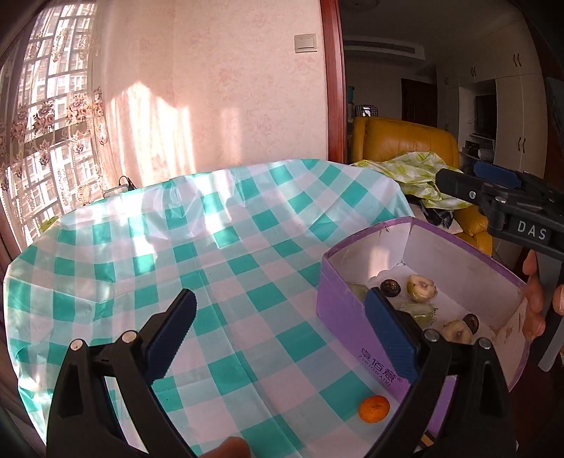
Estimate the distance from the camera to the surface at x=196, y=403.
0.201 m
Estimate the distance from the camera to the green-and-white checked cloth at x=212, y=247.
0.516 m
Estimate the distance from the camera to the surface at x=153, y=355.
0.063 m
